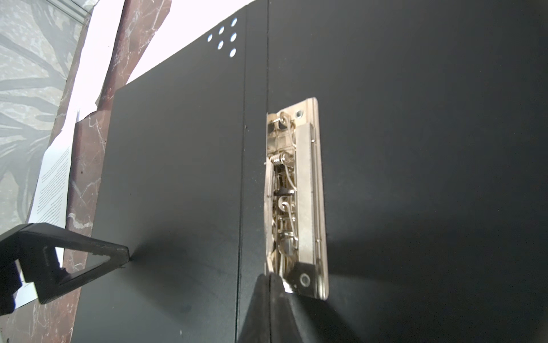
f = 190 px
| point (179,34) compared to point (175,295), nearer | point (175,295) |
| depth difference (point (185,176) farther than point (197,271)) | 2.6 centimetres |
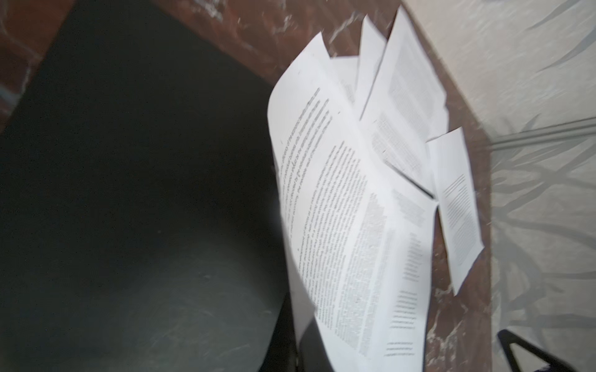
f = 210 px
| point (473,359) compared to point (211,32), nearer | point (211,32) |
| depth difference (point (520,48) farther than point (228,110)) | 26.7 centimetres |
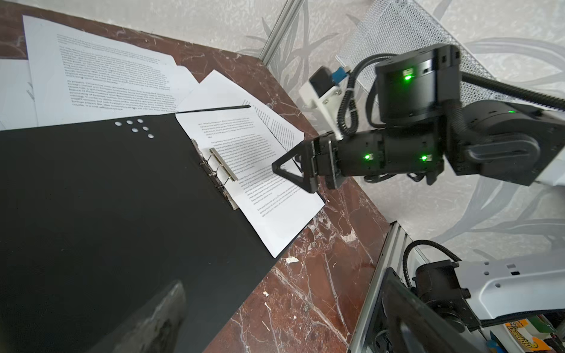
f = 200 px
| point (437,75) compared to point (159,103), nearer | point (437,75) |
